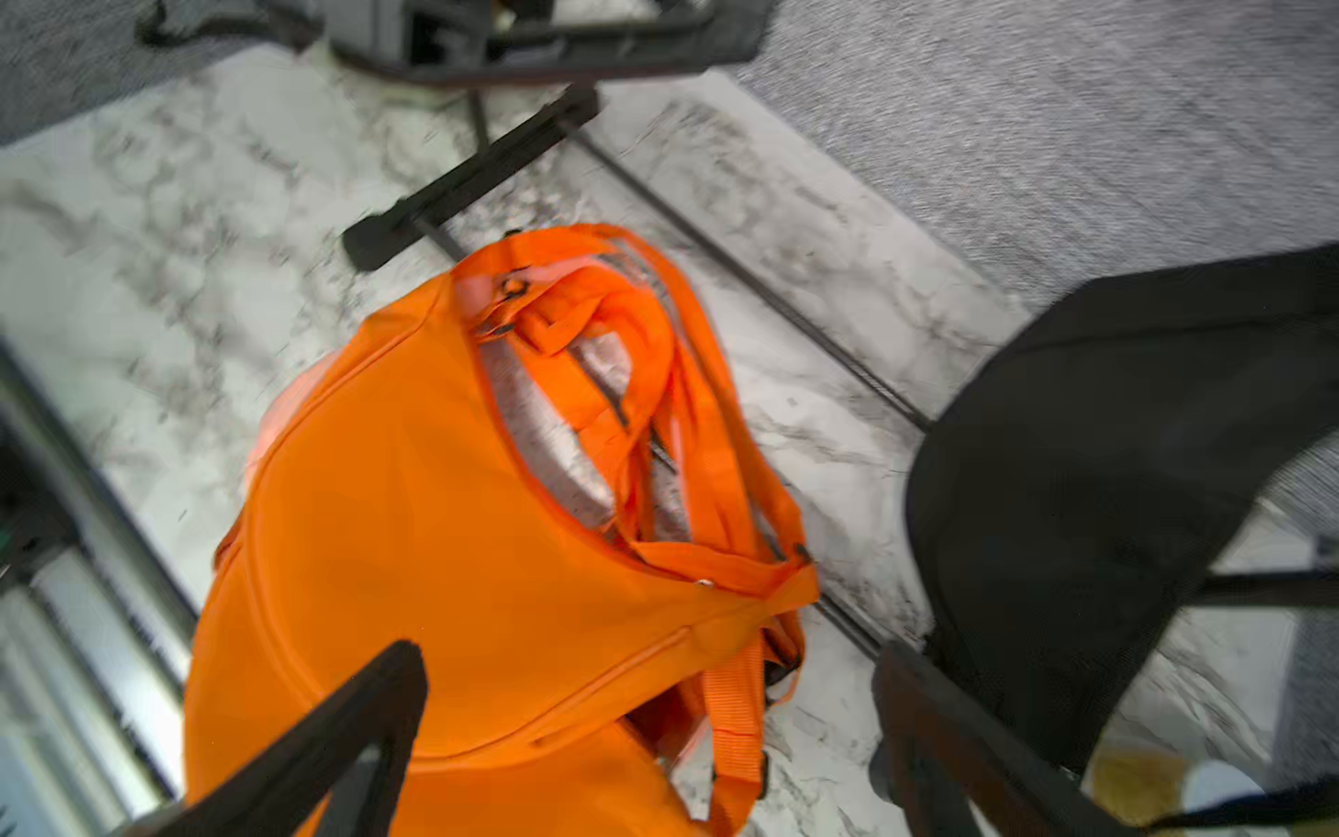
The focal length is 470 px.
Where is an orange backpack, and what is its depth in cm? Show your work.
Location: (323, 573)
Endpoints: (250, 489), (817, 582)
Span in pixels = √((817 - 250)² + (582 - 489)²) = 575 px
Actual span ≈ 32.6 cm
Depth = focal length · actual span / span in pixels = 470 · 32.6 / 575 = 26.6 cm
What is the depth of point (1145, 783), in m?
0.32
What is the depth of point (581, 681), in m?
0.23
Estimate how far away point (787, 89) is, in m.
0.57
